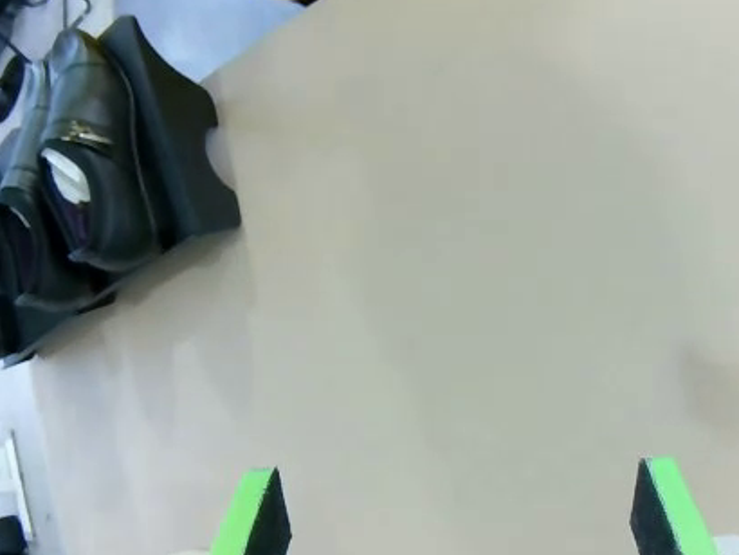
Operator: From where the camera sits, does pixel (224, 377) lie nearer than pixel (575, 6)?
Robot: No.
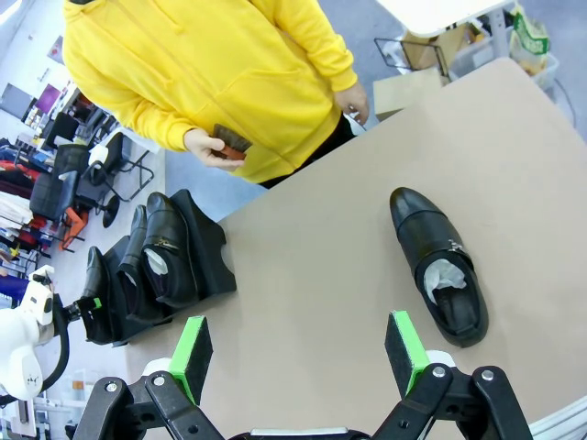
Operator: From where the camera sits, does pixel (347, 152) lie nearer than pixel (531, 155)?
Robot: No.
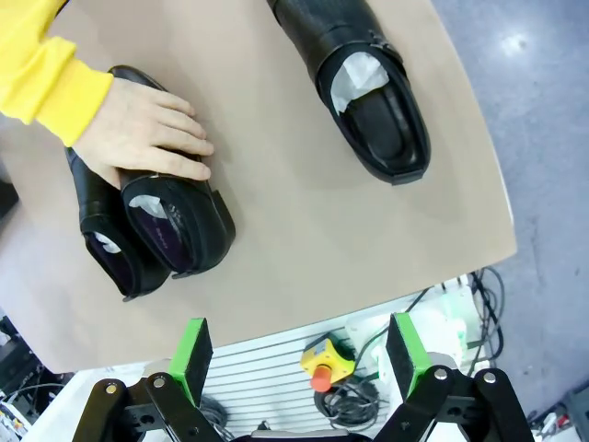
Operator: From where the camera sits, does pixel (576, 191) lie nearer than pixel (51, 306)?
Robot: No.
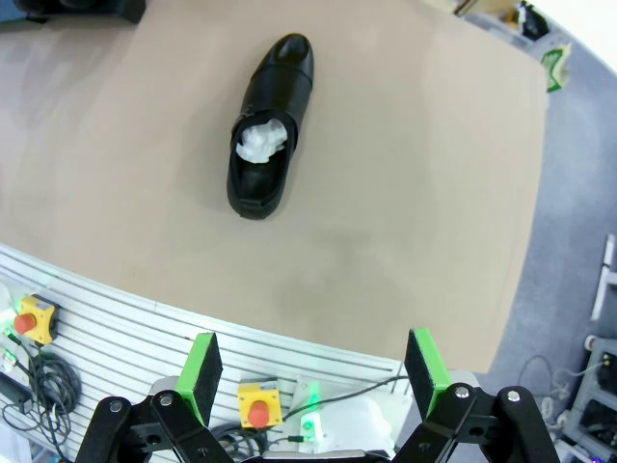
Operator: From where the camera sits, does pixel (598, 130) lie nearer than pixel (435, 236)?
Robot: No.
